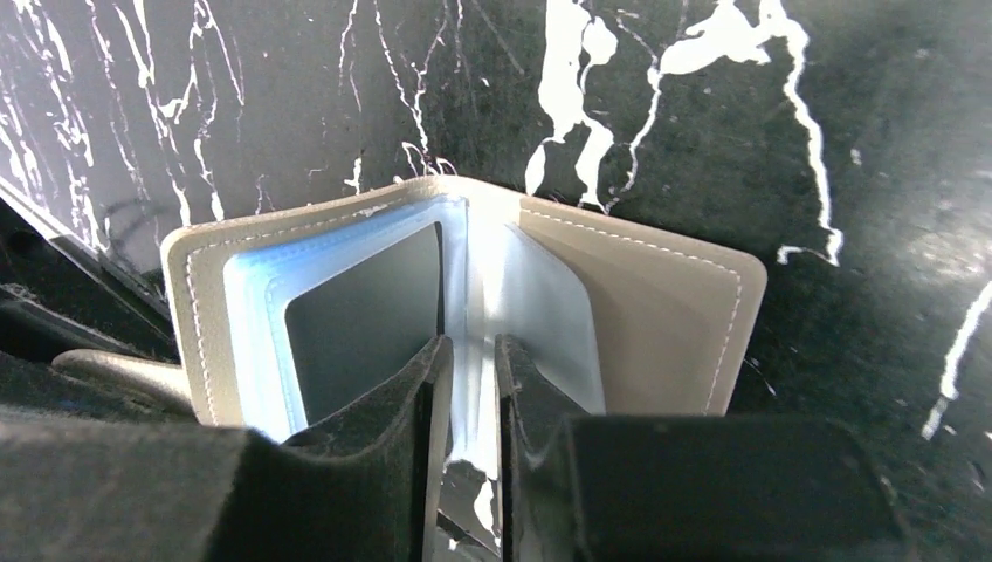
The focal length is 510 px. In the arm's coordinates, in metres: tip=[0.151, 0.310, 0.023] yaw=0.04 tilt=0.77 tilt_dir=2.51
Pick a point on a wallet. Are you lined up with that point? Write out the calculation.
Wallet: at (315, 289)
Where the gripper would land if it went straight down: (481, 338)
Error right in the picture ≈ -0.012 m
Error up in the picture ≈ 0.029 m
Picture right, in the arm's axes = (cos(yaw), sin(yaw)) = (cos(0.04), sin(0.04)) = (0.999, 0.040)
Picture up, in the arm's axes = (-sin(yaw), cos(yaw)) = (-0.040, 0.999)
Move = error right × picture right + error up × picture up = -0.012 × (0.999, 0.040) + 0.029 × (-0.040, 0.999) = (-0.013, 0.028) m
Target = tip + move = (0.151, 0.310) + (-0.013, 0.028) = (0.138, 0.338) m
Length of the move = √((-0.013)² + 0.028²) = 0.031 m
Lined up (within 0.02 m)? 0.031 ≥ 0.02, so no
